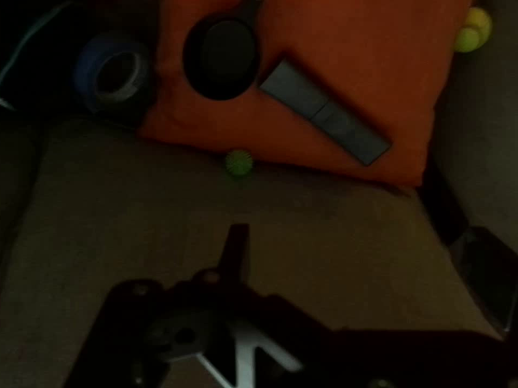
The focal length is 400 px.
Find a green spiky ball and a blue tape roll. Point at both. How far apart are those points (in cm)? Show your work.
Green spiky ball: pixel (238, 162), depth ≈ 54.5 cm
Blue tape roll: pixel (113, 73), depth ≈ 54.9 cm
Difference in the image plane ≈ 21.4 cm
Depth difference = 54.9 - 54.5 = 0.4 cm
Total distance = √(difference in the image plane² + depth difference²) = √(21.4² + 0.4²) = 21.4 cm
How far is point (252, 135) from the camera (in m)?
0.528
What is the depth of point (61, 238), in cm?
43.1
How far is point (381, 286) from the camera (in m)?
0.488
